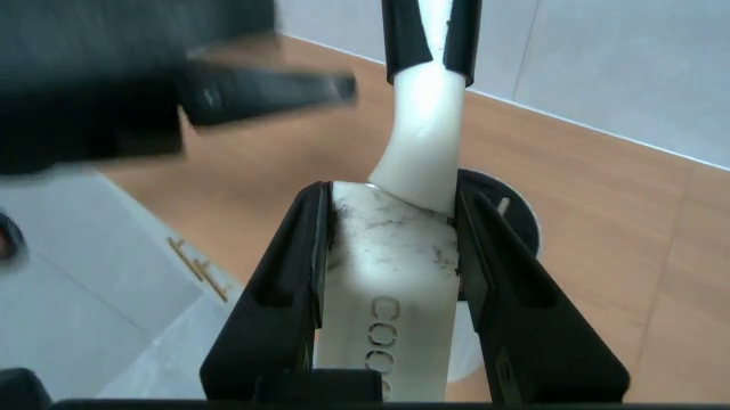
Give the depth of pixel column 683, row 89 relative to the camera. Spell it out.
=> Five hundred fifty-five millimetres
Please tell me whether pixel column 167, row 319 or the spatula at column 422, row 136 is farther from the camera.
=> Pixel column 167, row 319
Which of pixel column 441, row 214 and pixel column 311, row 131 is at the greater distance from the camera?
=> Pixel column 311, row 131
Checking: how far is pixel column 88, row 350 from my camera right now? Spell it out.
=> One thousand one hundred three millimetres
